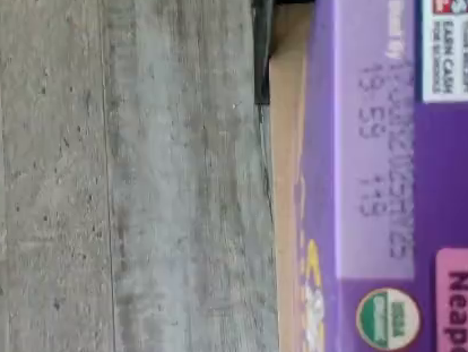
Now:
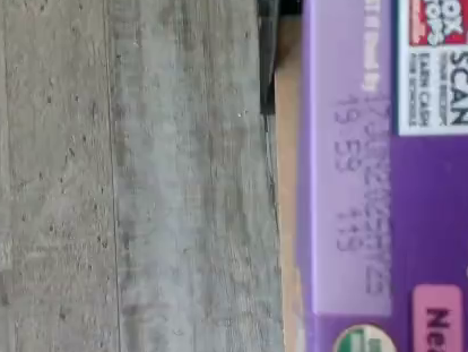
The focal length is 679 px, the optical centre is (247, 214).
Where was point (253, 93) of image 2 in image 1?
[247, 84]
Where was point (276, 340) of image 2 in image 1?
[270, 329]
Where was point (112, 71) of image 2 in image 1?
[106, 62]
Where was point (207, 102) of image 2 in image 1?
[201, 93]
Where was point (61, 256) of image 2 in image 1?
[56, 246]
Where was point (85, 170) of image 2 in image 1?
[79, 160]
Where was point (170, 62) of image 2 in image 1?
[164, 53]
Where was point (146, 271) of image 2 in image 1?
[140, 261]
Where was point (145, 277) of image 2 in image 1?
[139, 267]
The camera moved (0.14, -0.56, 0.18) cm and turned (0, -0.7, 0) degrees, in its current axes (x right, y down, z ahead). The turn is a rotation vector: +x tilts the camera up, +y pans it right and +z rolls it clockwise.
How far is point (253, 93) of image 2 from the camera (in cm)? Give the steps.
Match in image 1: (247, 84)
Lens distortion: small
With the camera's turn undone = (247, 84) rotated by (0, 0.7, 0) degrees = (255, 84)
Shift in y = 84 − 93 = -9 px, too small to triangulate
Depth by eye ≈ 38.4 cm
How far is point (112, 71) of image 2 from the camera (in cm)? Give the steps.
Match in image 1: (106, 62)
Lens distortion: small
With the camera's turn undone = (106, 62) rotated by (0, 0.7, 0) degrees = (115, 62)
Shift in y = 62 − 71 = -9 px, too small to triangulate
Depth by eye ≈ 38.3 cm
